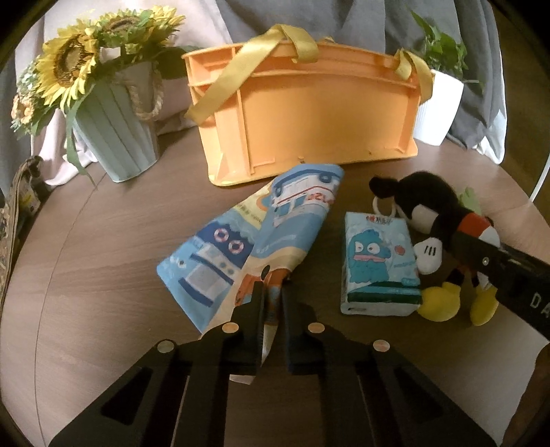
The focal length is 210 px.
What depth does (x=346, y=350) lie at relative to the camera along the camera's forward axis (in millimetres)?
65

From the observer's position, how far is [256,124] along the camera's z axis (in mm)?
177

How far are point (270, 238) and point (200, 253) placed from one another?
0.055 metres

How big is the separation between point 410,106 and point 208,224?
27.3 centimetres

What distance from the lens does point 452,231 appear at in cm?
10.6

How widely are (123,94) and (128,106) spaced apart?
0.018m

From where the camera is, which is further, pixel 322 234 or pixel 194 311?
pixel 322 234

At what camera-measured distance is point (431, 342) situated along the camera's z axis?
0.100 meters

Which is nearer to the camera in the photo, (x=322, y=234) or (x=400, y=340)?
(x=400, y=340)

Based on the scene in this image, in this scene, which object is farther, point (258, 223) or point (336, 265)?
point (258, 223)

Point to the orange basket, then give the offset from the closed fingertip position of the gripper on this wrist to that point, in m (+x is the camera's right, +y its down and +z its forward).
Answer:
(309,113), offset (0.036, -0.151, 0.049)

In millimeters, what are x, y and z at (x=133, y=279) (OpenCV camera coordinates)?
(-119, 39, 150)

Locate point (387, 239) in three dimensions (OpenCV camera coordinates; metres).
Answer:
(0.078, 0.004, 0.128)

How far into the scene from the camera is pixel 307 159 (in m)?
0.217

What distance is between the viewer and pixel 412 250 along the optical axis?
0.394 feet

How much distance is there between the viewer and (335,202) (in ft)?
0.627

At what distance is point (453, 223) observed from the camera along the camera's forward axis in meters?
0.108

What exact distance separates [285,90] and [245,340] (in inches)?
7.33
